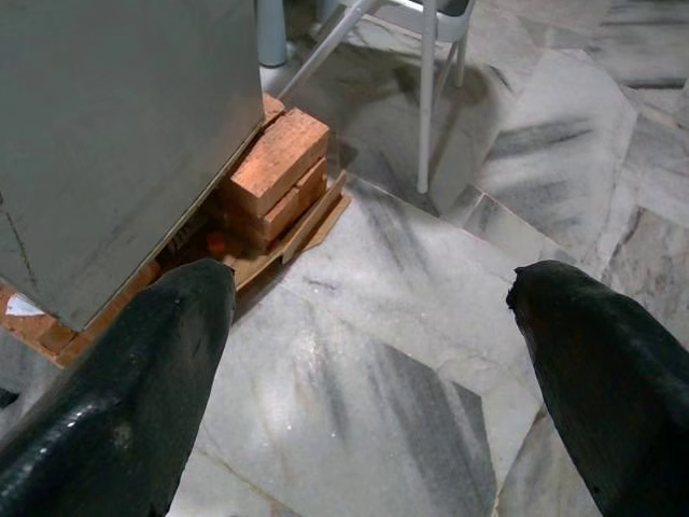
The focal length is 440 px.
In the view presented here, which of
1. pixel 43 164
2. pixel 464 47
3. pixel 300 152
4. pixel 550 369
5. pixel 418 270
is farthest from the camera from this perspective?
pixel 464 47

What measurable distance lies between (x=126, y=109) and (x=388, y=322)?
0.571 m

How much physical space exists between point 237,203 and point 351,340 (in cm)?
32.7

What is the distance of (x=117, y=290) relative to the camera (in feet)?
1.866

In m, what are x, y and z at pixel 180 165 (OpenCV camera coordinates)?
(-0.219, -0.117, 0.579)

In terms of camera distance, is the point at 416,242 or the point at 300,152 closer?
the point at 300,152

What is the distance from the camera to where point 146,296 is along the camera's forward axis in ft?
0.239

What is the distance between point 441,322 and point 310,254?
0.294m

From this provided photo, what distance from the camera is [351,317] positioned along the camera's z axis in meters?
0.838

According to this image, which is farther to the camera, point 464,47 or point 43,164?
point 464,47

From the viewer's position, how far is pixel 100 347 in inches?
2.40

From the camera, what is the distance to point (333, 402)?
76.2 cm

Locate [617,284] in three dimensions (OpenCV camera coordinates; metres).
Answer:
(0.585, 0.068, 0.931)

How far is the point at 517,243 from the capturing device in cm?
95.2

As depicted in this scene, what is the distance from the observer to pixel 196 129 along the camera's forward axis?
22.88 inches

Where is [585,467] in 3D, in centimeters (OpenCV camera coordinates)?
(4.4, 3.9, 7.9)

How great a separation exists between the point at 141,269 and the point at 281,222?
28.3 cm

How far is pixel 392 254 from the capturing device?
35.76 inches

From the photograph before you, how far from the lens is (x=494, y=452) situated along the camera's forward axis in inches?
29.58

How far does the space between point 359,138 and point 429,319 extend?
0.473 m

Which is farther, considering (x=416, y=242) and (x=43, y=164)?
(x=416, y=242)

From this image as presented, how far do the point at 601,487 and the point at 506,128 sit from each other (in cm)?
117.3

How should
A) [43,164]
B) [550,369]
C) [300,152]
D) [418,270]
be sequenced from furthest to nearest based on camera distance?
[418,270], [300,152], [43,164], [550,369]
